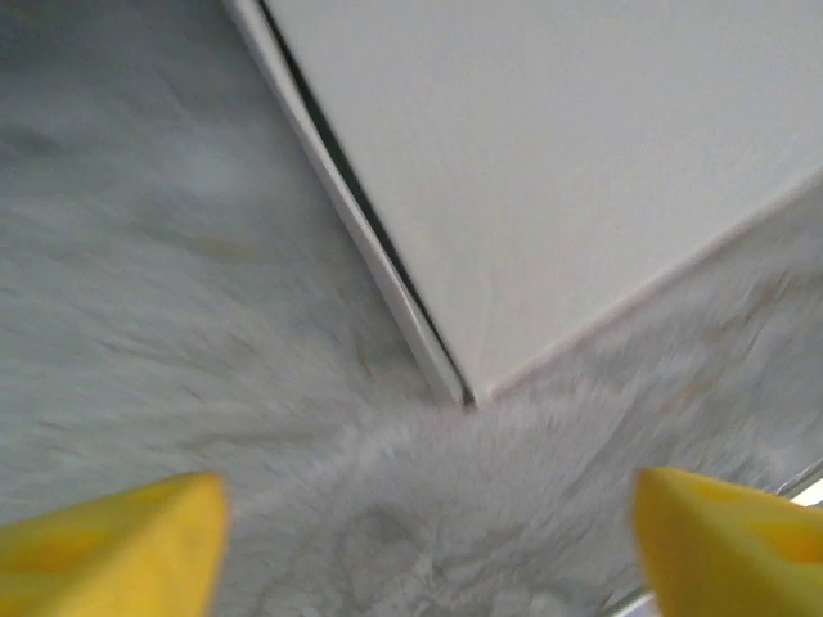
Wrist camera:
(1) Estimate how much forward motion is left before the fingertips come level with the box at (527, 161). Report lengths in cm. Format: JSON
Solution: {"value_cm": 10.5}
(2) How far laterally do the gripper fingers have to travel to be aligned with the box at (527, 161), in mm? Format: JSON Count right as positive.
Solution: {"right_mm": 34}
